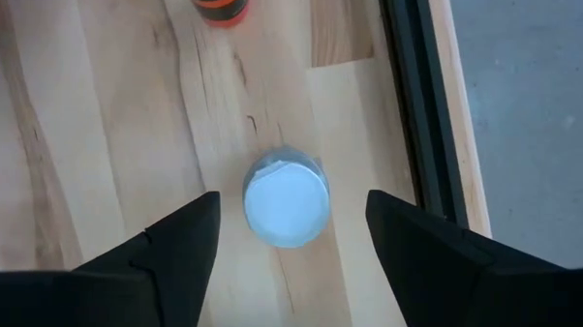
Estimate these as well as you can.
Input: need to line up on the black frame rail at 418,107, how much each way
a. left 7.1 cm / up 1.8 cm
b. right 7.1 cm / up 1.8 cm
Output: b. right 7.1 cm / up 1.8 cm
Input: Would the black frame rail at 418,107 remain out ahead of the end effector after it moves 18 cm forward?
a. Yes
b. No
Output: b. No
